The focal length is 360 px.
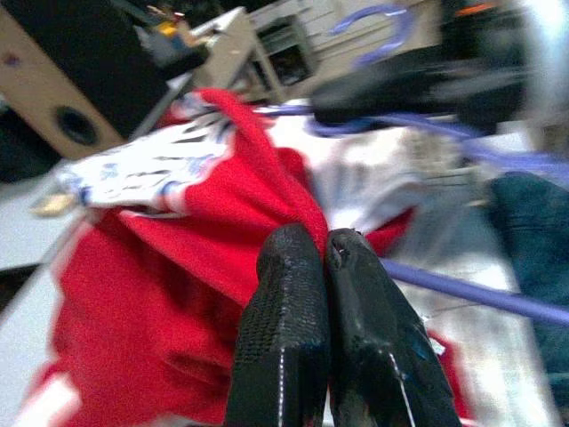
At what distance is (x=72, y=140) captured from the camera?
88.1 cm

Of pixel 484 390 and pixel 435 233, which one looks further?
pixel 435 233

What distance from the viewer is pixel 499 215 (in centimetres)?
26.6

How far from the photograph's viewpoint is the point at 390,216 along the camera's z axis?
242mm

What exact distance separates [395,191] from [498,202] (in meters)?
0.093

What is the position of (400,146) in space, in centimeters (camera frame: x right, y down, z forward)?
(8.6, -5.1, 27.1)

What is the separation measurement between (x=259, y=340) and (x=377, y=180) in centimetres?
21.0

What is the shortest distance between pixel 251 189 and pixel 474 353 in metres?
0.171

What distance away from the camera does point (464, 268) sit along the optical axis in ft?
0.791

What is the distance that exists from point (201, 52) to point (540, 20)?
1.017m

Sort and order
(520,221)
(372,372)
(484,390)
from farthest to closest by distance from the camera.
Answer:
(520,221) > (484,390) > (372,372)

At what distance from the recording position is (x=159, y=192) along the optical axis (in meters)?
0.140

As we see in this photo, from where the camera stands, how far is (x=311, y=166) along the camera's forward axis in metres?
0.281

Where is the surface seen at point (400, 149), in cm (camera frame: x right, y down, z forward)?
(8.6, -4.9, 26.8)

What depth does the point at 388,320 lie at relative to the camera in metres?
0.060

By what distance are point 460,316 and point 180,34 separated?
1.125 m

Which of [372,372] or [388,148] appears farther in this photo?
[388,148]

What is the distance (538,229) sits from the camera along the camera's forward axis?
24.6 cm

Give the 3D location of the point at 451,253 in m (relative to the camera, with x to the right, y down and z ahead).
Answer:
(0.116, 0.028, 0.251)

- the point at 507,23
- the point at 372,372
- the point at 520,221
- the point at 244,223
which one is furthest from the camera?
the point at 520,221

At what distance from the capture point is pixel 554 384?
0.199 metres

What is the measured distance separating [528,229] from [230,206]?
22.9 centimetres

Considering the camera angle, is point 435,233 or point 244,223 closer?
point 244,223
